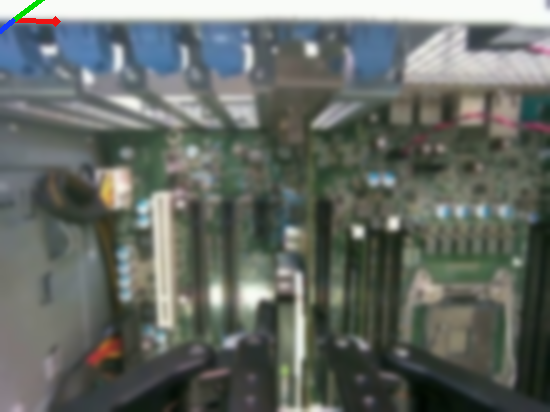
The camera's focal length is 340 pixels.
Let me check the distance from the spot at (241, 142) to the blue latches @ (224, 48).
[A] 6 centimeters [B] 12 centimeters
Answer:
B
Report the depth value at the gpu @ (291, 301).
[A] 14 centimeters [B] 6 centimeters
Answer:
A
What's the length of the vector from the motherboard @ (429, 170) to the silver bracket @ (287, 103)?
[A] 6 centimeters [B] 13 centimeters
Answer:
B
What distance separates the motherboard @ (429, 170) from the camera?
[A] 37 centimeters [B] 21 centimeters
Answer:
B
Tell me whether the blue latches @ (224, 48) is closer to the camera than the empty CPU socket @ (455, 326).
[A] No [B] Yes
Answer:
B
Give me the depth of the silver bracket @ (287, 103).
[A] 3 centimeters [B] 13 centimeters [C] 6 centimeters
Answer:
B
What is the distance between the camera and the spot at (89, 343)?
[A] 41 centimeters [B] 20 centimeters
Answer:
B
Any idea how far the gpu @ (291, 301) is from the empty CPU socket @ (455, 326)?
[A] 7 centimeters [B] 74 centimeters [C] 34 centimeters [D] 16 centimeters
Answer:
D
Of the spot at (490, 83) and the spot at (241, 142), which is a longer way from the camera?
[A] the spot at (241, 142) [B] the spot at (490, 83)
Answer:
A
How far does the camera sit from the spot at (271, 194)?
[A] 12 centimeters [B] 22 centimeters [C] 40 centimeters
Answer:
B
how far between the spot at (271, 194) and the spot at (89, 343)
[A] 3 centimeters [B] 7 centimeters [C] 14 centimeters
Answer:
C
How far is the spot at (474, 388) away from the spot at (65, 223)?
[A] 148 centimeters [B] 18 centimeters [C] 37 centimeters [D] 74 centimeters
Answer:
B
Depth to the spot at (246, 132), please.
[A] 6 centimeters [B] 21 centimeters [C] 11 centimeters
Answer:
B
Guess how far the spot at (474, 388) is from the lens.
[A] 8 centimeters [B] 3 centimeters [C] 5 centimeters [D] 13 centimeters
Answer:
A
